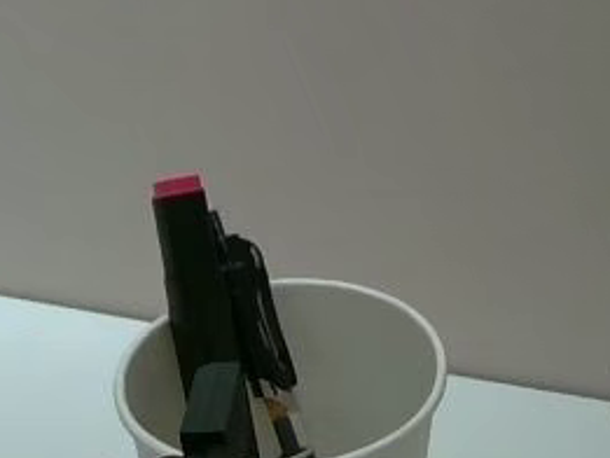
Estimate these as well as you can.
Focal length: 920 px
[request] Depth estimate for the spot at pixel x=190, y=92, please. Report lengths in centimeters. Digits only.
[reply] 41.3
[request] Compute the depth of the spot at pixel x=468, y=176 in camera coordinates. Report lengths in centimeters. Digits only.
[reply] 38.1
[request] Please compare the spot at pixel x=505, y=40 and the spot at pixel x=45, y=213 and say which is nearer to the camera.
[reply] spot at pixel x=505, y=40
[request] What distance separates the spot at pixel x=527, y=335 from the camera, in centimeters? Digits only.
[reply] 40.5
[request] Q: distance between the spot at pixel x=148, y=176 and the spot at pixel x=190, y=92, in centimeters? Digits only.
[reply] 5.2
